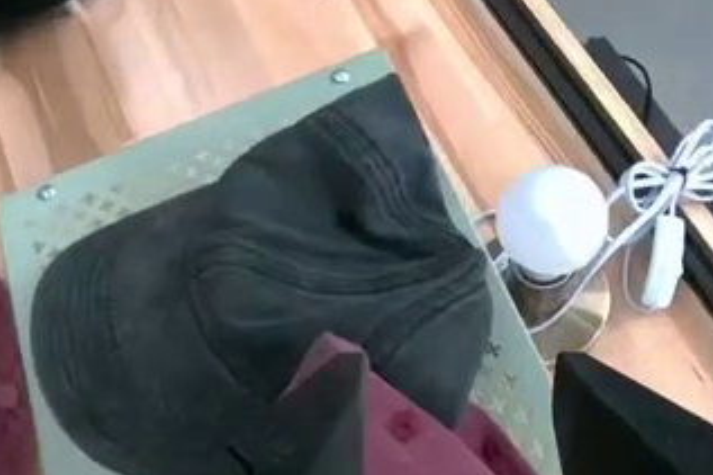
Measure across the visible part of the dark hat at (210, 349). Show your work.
Physical span ≈ 19.0 cm
Endpoints: (59, 422), (457, 232)
Span in pixels = √((457 - 59)² + (422 - 232)²) = 441 px
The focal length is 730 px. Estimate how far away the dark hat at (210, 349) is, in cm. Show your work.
Depth = focal length × physical span / span in pixels = 730 × 19.0 / 441 = 31.5 cm
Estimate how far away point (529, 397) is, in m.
0.327
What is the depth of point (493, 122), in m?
0.559
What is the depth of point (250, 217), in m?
0.309
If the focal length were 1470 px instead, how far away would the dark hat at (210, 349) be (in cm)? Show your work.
Depth = focal length × physical span / span in pixels = 1470 × 19.0 / 441 = 63.3 cm
